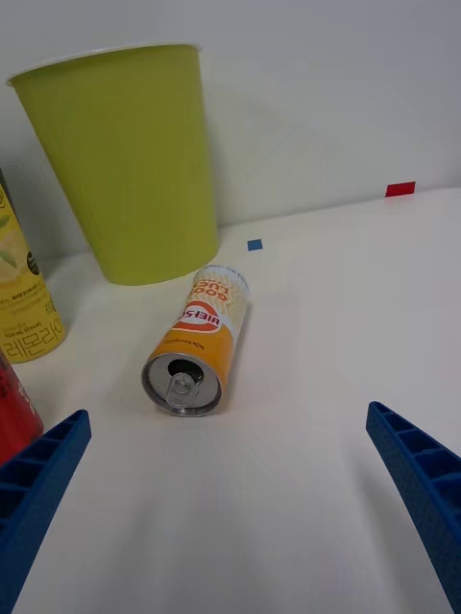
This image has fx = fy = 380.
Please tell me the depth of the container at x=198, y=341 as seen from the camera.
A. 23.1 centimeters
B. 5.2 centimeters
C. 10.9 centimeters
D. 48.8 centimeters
A
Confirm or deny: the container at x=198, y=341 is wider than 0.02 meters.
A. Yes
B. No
A
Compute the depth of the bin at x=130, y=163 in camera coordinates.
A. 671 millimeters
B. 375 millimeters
B
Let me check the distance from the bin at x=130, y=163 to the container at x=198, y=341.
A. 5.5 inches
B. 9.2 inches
B
